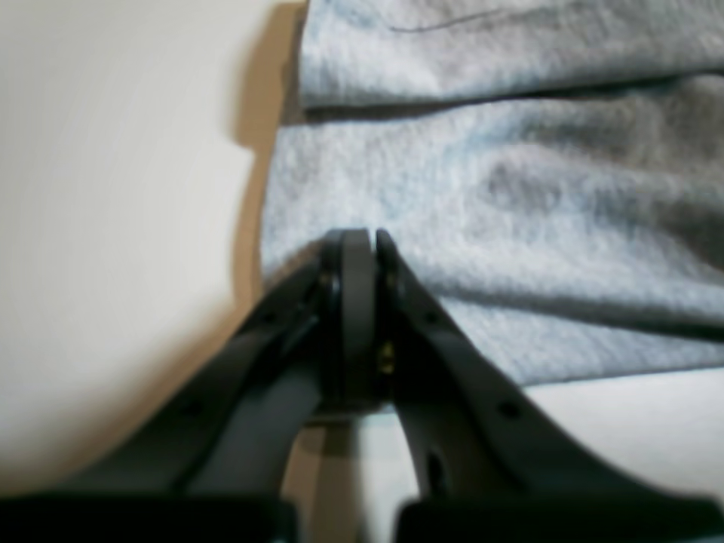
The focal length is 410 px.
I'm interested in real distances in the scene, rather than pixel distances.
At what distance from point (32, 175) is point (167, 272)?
66mm

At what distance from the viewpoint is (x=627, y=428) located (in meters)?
0.111

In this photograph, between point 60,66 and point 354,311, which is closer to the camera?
point 354,311

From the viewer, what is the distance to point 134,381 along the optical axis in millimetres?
120

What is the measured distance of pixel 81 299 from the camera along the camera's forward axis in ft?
0.426

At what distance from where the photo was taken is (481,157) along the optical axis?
134mm

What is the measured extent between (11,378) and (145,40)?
0.427 ft

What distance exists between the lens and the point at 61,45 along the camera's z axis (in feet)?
0.520

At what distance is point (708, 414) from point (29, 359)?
198 mm

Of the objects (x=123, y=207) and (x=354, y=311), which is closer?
(x=354, y=311)

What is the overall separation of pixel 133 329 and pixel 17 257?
0.051 m

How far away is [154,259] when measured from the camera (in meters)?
0.134

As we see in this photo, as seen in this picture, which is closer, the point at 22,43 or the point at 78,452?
the point at 78,452

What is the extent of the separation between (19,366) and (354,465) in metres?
0.108

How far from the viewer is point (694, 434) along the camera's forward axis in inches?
4.30

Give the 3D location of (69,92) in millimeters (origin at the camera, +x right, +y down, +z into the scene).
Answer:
(-111, -68, 153)

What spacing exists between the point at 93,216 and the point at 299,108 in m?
0.080

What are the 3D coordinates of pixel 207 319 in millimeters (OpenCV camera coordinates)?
(-48, 15, 126)

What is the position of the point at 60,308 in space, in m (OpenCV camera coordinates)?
(-0.097, 0.012, 0.129)

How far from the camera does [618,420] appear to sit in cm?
11.2

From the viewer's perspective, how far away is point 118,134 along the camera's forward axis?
0.148 metres
